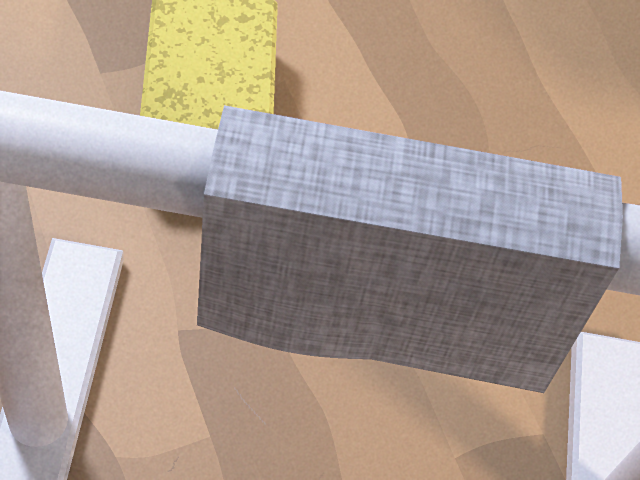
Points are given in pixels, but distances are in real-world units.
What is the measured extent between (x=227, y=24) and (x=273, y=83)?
3.7cm

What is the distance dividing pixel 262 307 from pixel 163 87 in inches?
8.55

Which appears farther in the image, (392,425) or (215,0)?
(215,0)

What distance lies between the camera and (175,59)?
21.02 inches

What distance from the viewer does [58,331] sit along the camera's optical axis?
493 millimetres

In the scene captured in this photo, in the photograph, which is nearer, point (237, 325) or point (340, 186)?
point (340, 186)

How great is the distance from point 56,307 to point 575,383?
21.4 centimetres

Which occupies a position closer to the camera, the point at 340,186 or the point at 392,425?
the point at 340,186

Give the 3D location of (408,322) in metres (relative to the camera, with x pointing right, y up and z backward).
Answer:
(0.024, -0.022, -0.329)

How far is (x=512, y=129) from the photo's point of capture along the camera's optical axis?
0.58 metres

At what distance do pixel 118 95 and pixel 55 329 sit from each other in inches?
5.01

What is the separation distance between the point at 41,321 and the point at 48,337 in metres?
0.02

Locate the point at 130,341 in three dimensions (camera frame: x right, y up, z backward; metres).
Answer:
(-0.078, -0.042, -0.507)

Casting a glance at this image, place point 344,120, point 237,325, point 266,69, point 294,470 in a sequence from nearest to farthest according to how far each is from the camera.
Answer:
point 237,325 < point 294,470 < point 266,69 < point 344,120

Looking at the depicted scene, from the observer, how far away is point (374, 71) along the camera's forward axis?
59.1cm

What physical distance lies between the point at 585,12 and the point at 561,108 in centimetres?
6.4

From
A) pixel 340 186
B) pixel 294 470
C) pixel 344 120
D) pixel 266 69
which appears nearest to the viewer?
pixel 340 186

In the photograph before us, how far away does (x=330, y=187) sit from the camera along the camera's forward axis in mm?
296

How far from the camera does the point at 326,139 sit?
30.3 cm

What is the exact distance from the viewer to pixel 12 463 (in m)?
0.46

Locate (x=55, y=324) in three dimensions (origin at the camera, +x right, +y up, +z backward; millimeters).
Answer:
(-106, -34, -494)

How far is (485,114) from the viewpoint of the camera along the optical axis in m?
0.58

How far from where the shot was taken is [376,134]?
30.7cm
